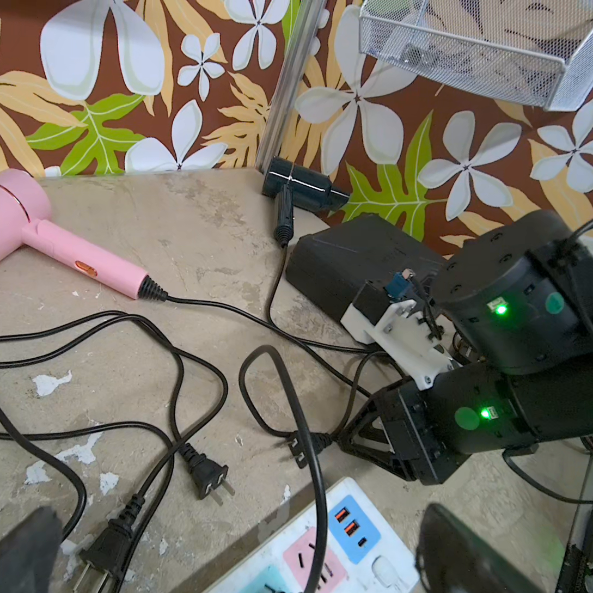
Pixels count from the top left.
If you nudge a selection box from the white power strip at <371, 577> to the black plug at <106, 554> on this image using arrow keys, do you press left or right?
left
If my eyes are on the black plug at <106, 554> and I'm where the camera is, should I glance left or right to spot the white power strip at <371, 577>?
right
